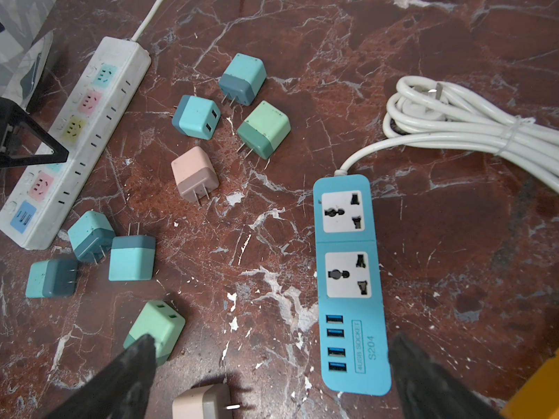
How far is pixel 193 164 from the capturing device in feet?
0.86

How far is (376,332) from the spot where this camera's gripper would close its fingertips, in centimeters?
11.9

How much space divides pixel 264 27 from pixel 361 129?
0.661 feet

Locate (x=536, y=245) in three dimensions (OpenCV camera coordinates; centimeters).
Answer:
(20.7, 2.7, 19.9)

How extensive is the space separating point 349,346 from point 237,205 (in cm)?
16.8

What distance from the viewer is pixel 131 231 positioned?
0.948 ft

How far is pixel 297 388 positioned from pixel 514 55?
36.1 cm

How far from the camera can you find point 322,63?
29.0 cm

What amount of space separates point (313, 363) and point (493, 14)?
1.230ft

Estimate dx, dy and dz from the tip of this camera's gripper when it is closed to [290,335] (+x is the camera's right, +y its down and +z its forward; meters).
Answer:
(0.013, 0.058, 0.126)

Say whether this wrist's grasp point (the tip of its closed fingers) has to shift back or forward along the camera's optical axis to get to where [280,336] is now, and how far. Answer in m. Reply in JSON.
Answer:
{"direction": "forward", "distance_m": 0.127}

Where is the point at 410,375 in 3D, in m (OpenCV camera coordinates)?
(0.045, 0.054, 0.083)

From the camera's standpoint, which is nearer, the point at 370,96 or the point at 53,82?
the point at 370,96

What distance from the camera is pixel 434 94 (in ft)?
0.68

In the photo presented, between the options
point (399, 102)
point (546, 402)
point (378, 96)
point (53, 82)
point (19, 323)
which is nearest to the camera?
point (546, 402)

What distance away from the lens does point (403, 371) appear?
0.09m

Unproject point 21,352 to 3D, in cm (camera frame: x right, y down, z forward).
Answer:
(-32.5, 16.8, 28.1)

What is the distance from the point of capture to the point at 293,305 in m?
0.23

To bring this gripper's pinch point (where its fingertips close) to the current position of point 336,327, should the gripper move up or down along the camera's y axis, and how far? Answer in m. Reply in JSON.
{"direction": "down", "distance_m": 0.035}

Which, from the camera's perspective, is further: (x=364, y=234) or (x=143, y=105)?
(x=143, y=105)

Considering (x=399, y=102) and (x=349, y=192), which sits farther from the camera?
(x=399, y=102)

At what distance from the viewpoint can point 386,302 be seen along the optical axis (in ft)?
0.69

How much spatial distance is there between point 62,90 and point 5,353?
383 mm

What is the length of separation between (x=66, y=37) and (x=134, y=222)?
418 mm

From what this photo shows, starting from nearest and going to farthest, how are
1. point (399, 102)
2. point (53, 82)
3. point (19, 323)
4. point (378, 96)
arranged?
point (399, 102) → point (378, 96) → point (19, 323) → point (53, 82)

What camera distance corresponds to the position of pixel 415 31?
272mm

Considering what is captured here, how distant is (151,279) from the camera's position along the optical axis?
26.6 centimetres
